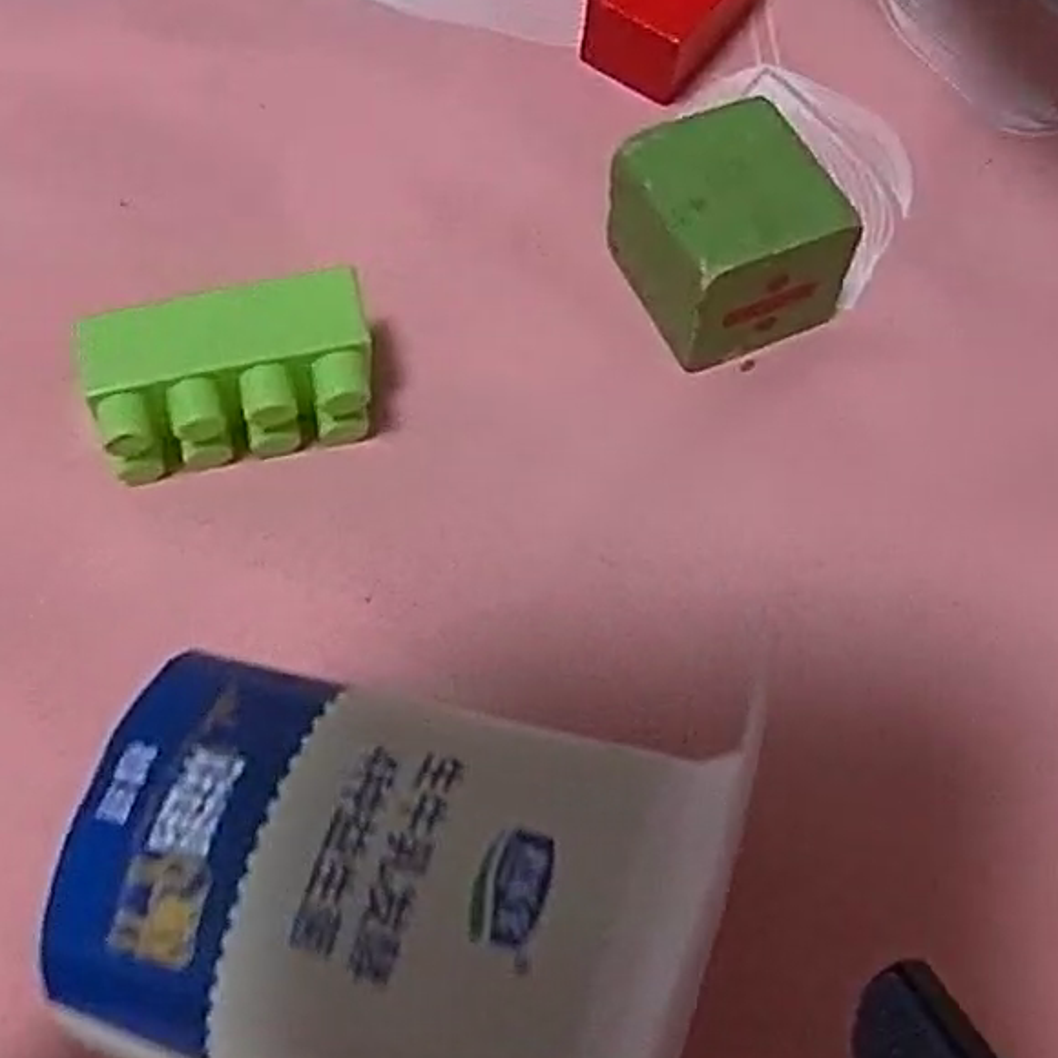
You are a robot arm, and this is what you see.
<question>Panning which way, right or left, would be a mistake if you want the green studded brick near (234, 376) centred in the shot?
A) right
B) left</question>
<answer>A</answer>
<question>Should the camera swing right or left to carry the green studded brick near (234, 376) away from the centre of the view?
A) right
B) left</question>
<answer>A</answer>
